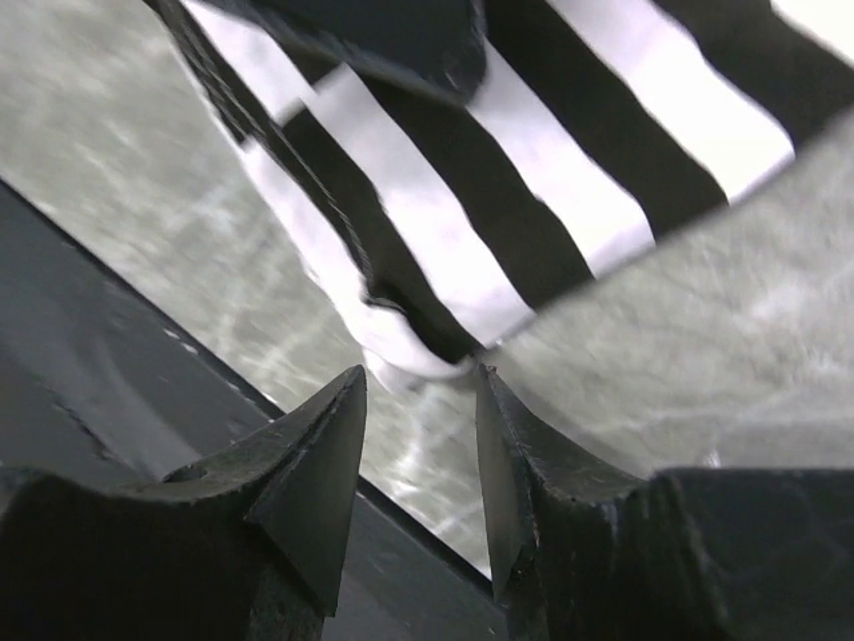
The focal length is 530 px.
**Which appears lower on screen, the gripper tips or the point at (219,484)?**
the point at (219,484)

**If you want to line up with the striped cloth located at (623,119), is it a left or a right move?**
right

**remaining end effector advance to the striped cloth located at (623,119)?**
approximately 52 millimeters

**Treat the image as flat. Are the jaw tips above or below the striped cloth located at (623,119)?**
below

